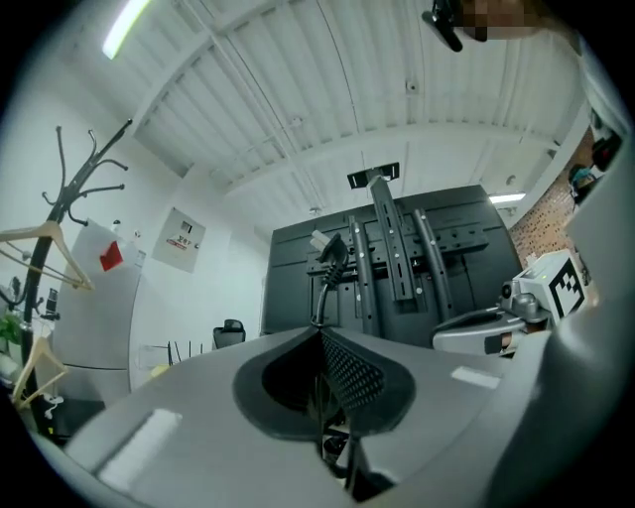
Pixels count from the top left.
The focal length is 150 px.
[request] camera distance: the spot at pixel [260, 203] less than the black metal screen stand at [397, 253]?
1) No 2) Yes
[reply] 1) No
